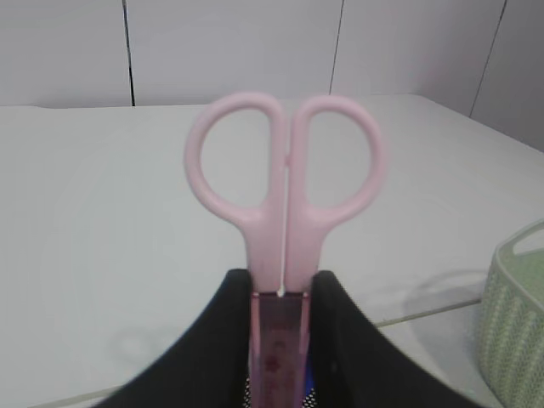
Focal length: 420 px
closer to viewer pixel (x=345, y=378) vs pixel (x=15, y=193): Pixel (x=345, y=378).
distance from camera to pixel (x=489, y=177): 595 mm.
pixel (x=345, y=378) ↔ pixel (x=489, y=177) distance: 604 mm.
